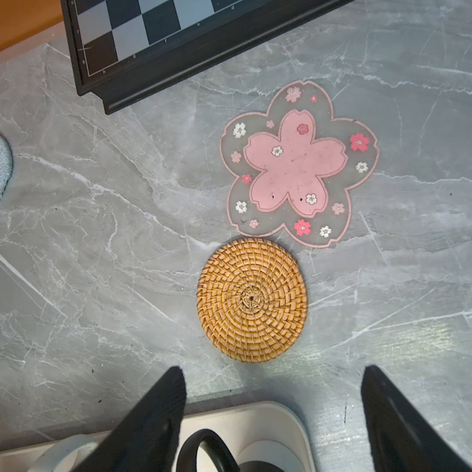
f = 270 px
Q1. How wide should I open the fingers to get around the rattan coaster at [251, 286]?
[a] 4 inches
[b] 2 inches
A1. [a]

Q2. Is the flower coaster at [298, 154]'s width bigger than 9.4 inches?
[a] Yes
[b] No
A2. [b]

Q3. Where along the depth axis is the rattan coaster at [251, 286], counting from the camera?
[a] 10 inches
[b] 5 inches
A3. [a]

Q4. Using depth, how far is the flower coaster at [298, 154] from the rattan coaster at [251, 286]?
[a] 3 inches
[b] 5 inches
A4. [b]

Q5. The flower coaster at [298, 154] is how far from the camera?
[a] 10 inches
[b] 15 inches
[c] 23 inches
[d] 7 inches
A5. [a]

